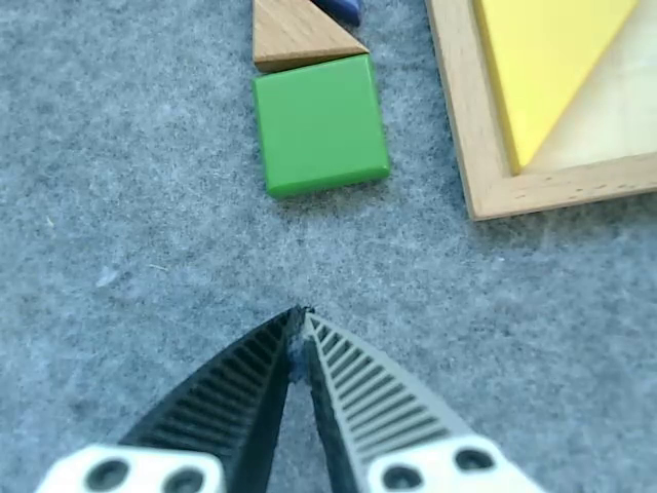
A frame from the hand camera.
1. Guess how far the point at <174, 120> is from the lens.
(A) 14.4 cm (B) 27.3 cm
(A)
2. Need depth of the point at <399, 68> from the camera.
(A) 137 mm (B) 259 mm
(A)
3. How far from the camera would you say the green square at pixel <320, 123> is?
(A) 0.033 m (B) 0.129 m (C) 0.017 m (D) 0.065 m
(B)
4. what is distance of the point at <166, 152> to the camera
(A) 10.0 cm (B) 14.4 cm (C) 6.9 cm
(B)
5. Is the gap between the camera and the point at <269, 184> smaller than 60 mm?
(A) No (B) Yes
(A)
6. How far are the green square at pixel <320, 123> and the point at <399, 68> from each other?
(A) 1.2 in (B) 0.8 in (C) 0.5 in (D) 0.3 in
(A)
